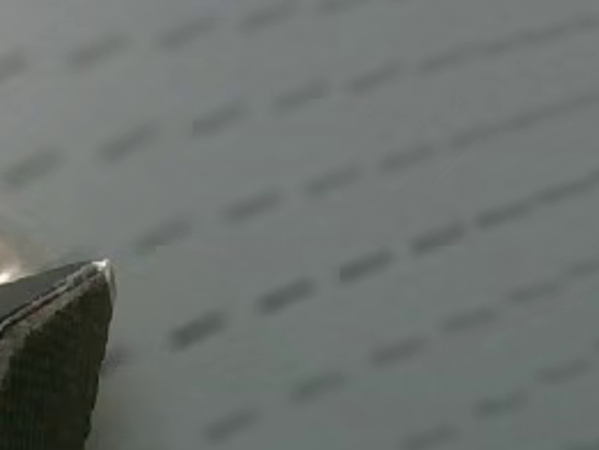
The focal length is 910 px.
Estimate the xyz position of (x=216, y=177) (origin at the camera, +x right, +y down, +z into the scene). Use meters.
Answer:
(-0.022, -0.012, 0.238)

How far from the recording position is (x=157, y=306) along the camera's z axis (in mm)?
226

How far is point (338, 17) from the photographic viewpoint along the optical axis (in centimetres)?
25.9

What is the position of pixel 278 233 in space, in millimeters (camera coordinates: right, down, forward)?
(-6, 2, 242)

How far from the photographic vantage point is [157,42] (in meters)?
0.236

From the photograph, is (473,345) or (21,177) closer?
(21,177)

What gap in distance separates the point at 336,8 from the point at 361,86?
0.024 meters

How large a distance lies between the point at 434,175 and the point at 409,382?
0.060m

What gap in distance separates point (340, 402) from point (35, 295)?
0.541 ft

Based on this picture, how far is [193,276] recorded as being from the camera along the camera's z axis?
0.231 metres

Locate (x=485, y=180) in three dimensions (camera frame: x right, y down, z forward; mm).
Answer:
(56, -14, 271)

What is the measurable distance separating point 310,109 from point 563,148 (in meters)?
0.089

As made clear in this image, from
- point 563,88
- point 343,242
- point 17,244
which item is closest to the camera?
point 17,244

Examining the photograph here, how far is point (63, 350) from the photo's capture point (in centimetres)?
8.9

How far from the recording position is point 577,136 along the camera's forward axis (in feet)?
0.949

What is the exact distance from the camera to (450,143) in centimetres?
26.8

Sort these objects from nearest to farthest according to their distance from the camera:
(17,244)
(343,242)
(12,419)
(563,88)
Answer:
(12,419), (17,244), (343,242), (563,88)

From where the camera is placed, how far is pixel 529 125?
28.2 cm

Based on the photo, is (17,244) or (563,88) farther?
(563,88)

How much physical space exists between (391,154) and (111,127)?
0.080m

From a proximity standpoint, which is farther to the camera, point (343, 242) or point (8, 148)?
point (343, 242)

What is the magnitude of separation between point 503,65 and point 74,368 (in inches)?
8.59

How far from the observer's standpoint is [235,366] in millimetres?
232
